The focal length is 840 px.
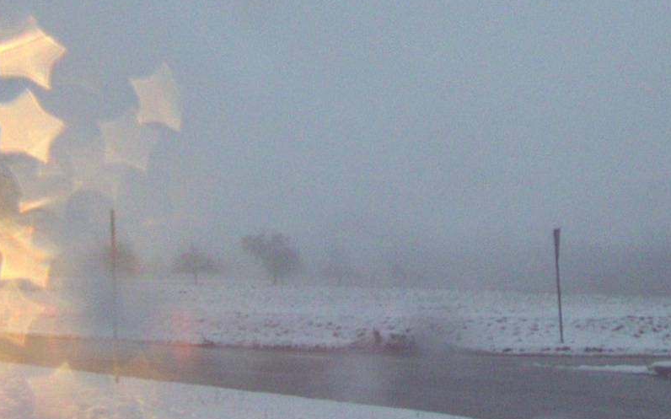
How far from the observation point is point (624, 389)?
1111cm

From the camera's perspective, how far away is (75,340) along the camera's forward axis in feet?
80.1

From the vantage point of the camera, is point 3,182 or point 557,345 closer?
point 557,345

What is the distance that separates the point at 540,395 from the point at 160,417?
200 inches

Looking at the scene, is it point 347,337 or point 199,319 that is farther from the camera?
point 199,319

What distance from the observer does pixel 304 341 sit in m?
21.4

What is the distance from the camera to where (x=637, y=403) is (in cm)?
965

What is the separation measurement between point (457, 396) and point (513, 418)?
1931 mm

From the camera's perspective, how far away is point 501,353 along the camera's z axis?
19143 millimetres

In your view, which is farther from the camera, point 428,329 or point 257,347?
point 428,329

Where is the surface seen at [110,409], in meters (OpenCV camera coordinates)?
(-2.18, 1.92, 8.35)

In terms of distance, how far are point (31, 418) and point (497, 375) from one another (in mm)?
7290

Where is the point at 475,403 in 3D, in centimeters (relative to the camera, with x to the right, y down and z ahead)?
(170, 229, 998)

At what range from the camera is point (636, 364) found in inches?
631

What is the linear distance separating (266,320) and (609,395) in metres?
16.0

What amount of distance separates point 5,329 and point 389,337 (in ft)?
48.0

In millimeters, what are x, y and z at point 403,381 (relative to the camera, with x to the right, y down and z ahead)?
(1048, 2527, 12494)

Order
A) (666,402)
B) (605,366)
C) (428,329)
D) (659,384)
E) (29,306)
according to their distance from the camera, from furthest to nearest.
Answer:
(29,306)
(428,329)
(605,366)
(659,384)
(666,402)

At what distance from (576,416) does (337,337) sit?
15.1m

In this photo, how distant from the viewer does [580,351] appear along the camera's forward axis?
19.0 m

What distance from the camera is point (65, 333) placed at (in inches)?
1144

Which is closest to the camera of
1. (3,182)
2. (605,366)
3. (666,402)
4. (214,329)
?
(666,402)

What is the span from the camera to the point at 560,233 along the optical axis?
67.4 ft
